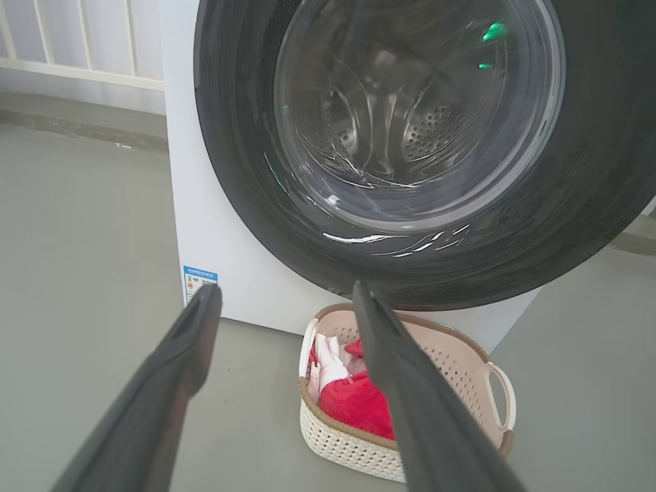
Query: Say which is more distant from the camera: point 82,322 or point 631,288.
A: point 82,322
B: point 631,288
Result: B
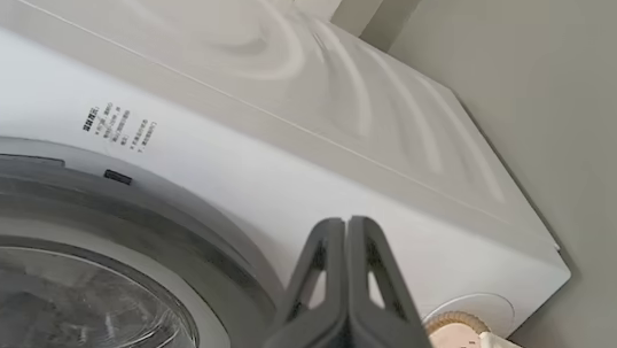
Query: Say which is more distant from the camera: point 252,4 or point 16,287.
A: point 252,4
B: point 16,287
Result: A
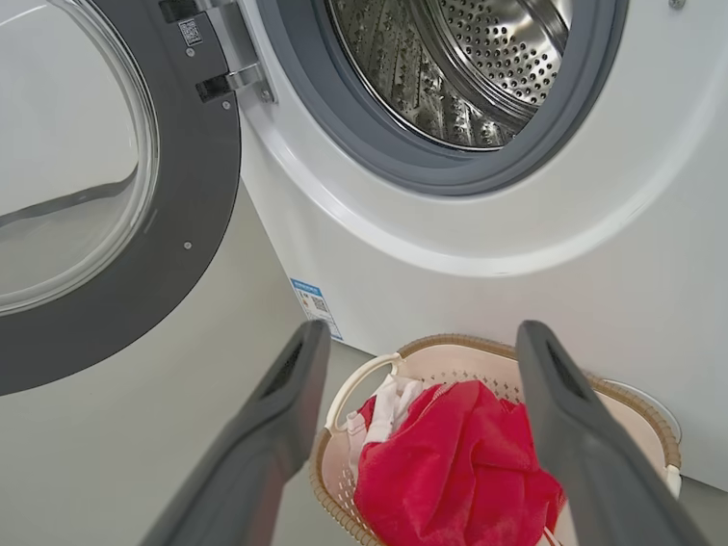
Query: Say which is more distant from the camera: point 709,46 or point 481,544.
A: point 481,544
B: point 709,46
Result: A
